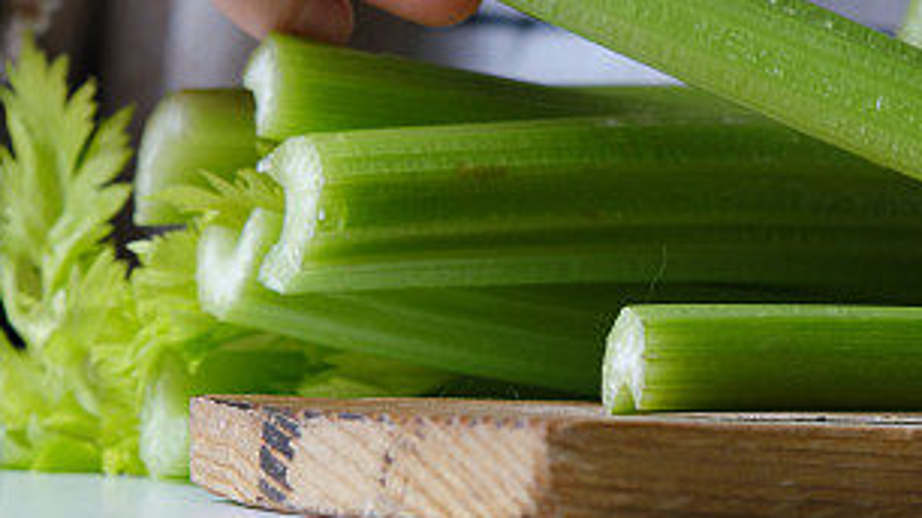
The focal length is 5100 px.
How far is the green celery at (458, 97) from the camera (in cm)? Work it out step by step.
Edges: (252, 106), (728, 106)
Real size ≈ 8.4 cm
Apparent size = 728 - 252 = 476 px
Depth = focal length × real size / apparent size = 5100 × 8.4 / 476 = 90.0 cm
